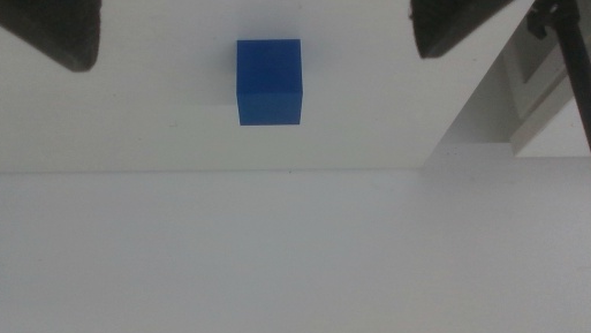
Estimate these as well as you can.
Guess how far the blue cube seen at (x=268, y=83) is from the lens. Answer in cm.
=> approximately 40.1 centimetres
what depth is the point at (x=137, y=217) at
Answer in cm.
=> approximately 62.0 centimetres
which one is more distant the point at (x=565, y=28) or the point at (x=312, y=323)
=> the point at (x=312, y=323)
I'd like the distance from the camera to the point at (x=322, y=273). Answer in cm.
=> approximately 60.5 centimetres
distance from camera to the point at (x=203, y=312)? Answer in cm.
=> approximately 57.8 centimetres
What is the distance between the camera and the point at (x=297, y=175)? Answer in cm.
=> approximately 65.6 centimetres
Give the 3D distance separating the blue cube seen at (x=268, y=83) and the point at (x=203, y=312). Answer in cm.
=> approximately 29.9 centimetres
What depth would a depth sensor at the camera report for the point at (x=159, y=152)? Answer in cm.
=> approximately 60.2 centimetres
